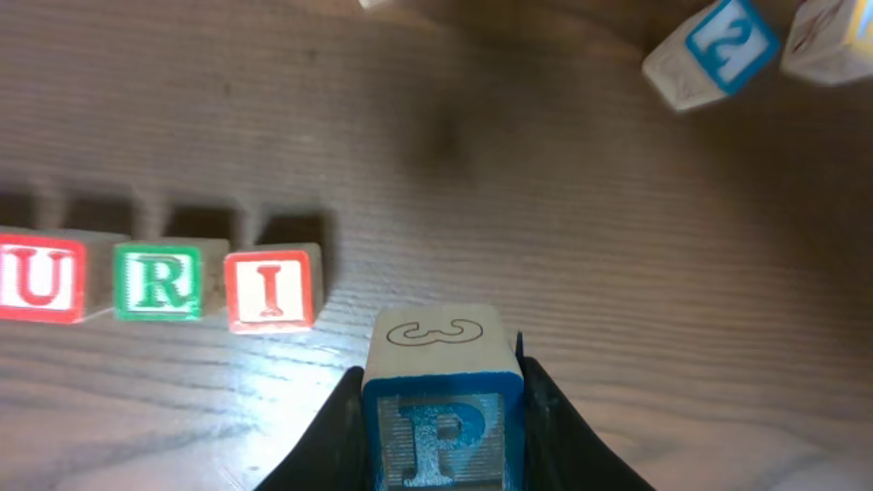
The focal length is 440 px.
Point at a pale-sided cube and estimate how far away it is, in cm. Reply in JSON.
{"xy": [719, 48], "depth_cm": 17.0}
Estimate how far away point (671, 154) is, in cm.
20.4
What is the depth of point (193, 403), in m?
0.20
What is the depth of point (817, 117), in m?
0.21
